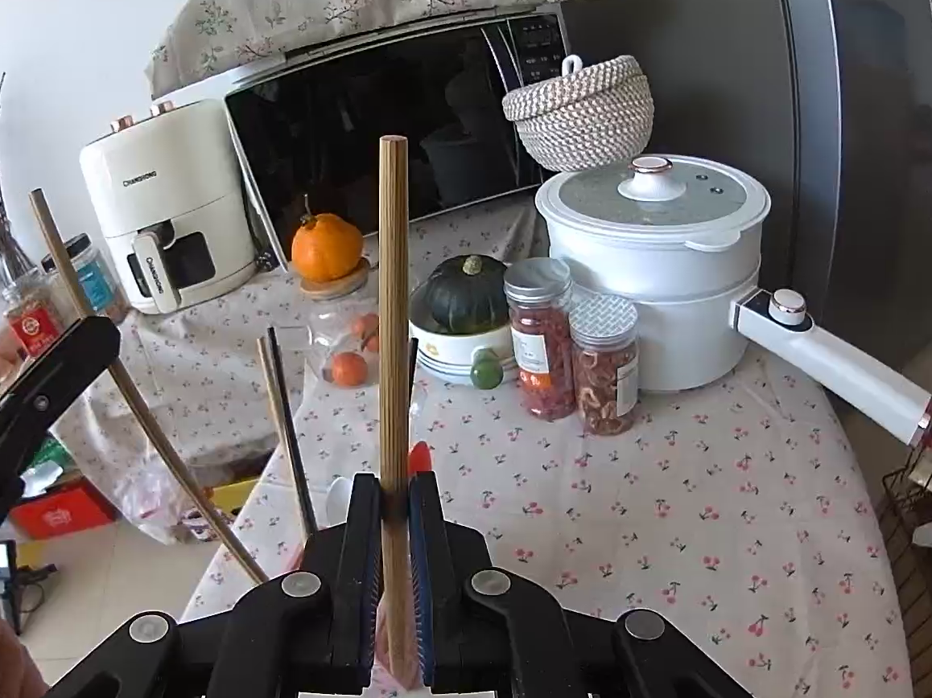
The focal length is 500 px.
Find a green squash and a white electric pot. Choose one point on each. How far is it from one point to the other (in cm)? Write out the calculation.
Green squash: pixel (467, 287), depth ~ 50.7 cm
White electric pot: pixel (664, 232), depth ~ 33.6 cm
Gap in the image plane ~ 13.7 cm
Depth gap = 50.7 - 33.6 = 17.1 cm
Straight-line distance = sqrt(gap in the image plane**2 + depth gap**2) = sqrt(13.7**2 + 17.1**2) = 21.9 cm
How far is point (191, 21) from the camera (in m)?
0.423
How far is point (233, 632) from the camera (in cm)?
6.4
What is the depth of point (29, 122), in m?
0.675
